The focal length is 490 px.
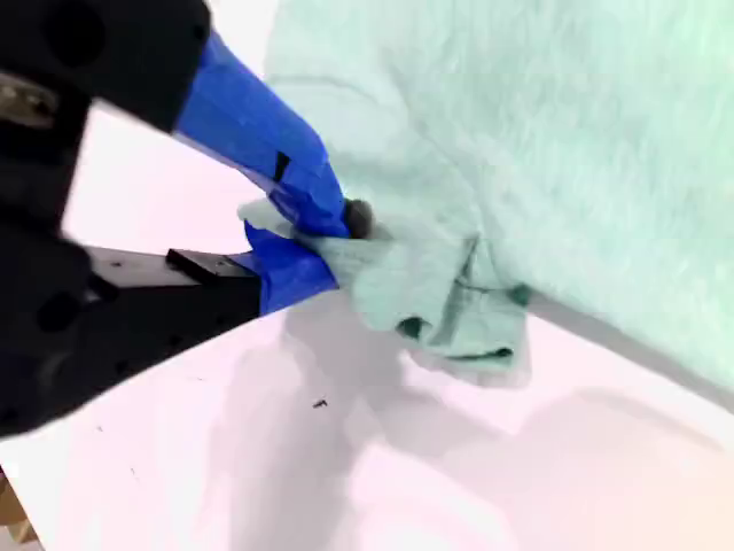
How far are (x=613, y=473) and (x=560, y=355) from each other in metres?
0.028

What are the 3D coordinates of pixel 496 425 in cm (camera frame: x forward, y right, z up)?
(12.2, 2.5, -4.3)

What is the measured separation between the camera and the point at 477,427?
0.408ft

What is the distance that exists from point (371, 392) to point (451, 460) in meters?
0.033

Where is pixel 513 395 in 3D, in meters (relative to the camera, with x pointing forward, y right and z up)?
(0.121, 0.029, -0.035)

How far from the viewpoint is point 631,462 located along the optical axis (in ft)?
0.336

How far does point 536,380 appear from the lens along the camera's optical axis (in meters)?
0.118

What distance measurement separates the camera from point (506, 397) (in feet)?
0.400

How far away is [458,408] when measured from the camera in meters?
0.129

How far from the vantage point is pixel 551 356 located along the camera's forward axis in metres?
0.117

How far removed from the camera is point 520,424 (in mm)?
118

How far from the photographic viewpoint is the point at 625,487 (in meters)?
0.102

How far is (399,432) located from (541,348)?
49 mm

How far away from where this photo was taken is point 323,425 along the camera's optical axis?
0.515ft

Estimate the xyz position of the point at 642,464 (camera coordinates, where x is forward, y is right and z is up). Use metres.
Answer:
(0.101, 0.050, -0.044)
